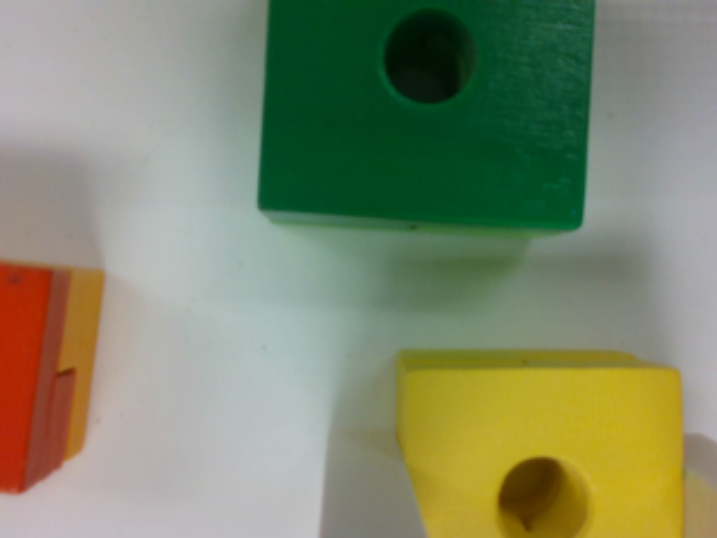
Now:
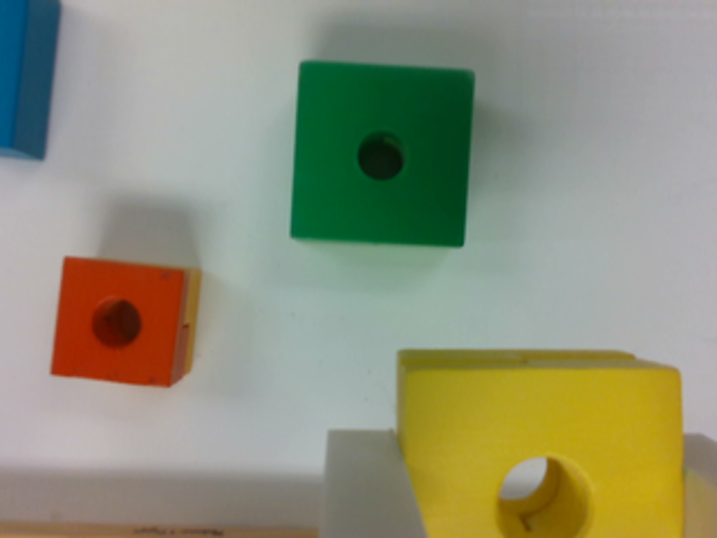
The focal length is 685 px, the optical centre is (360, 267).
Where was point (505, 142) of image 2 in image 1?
[622, 60]
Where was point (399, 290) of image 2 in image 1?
[445, 308]
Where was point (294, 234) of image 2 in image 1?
[264, 204]
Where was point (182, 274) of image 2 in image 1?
[51, 276]
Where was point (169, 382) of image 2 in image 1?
[23, 482]
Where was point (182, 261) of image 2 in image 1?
[70, 257]
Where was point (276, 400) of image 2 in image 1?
[233, 498]
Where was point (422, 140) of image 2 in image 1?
[504, 29]
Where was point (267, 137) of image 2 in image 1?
[221, 46]
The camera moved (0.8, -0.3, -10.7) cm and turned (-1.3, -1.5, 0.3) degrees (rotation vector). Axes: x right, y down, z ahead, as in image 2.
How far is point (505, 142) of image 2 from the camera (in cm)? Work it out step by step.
In image 1: (622, 60)
Lens distortion: small
Corrected for the turn = (622, 60) rotated by (1.3, 1.5, -0.3) degrees = (644, 39)
Disparity in x = 644 − 505 = 139 px
Pixels from centre = 644 − 360 = 284 px
Depth = (focal length × move right − pixels from centre × move ahead) ÷ disparity = (685 × 0.8 − 284 × (-10.7)) ÷ 139 = (548 − (-3038.8)) ÷ 139 = 3586.8 ÷ 139 = 25.8 cm
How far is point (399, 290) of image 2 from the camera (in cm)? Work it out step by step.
In image 1: (445, 308)
Lens distortion: small
Corrected for the turn = (445, 308) rotated by (1.3, 1.5, -0.3) degrees = (463, 292)
Disparity in x = 463 − 399 = 64 px
Pixels from centre = 463 − 360 = 103 px
Depth = (focal length × move right − pixels from centre × move ahead) ÷ disparity = (685 × 0.8 − 103 × (-10.7)) ÷ 64 = (548 − (-1102.1)) ÷ 64 = 1650.1 ÷ 64 = 25.8 cm
